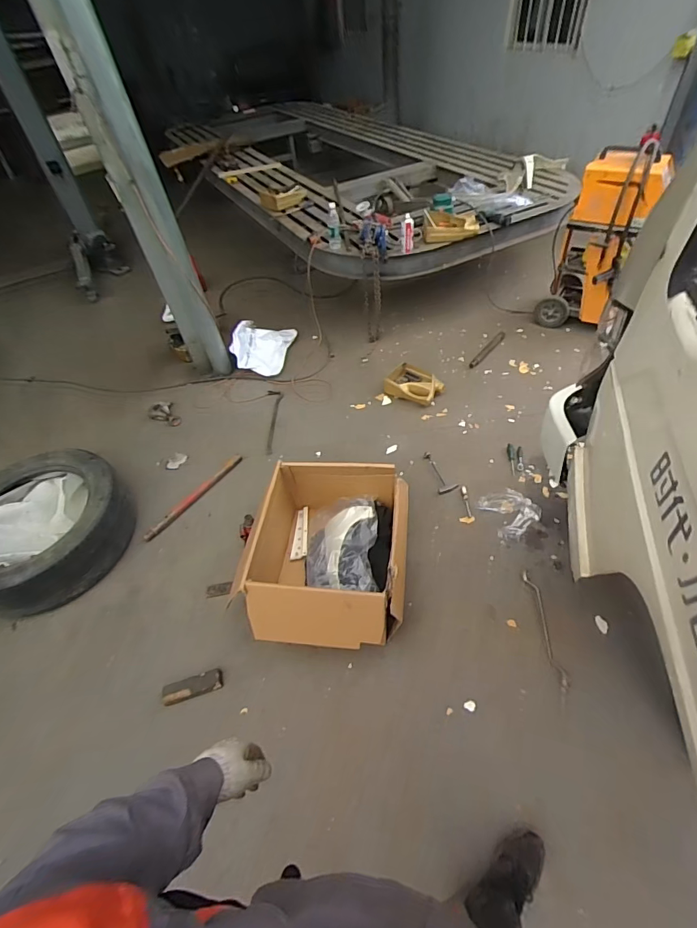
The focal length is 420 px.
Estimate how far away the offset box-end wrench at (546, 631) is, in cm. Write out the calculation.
Opposite edges: (526, 570), (566, 692)
True span across the view ≈ 44.8 cm
Span in the image = √((566 − 526)² + (692 − 570)²) = 128 px
Distance from the camera = focal length × true span ÷ span in the image = 420 × 44.8 ÷ 128 = 147.0 cm
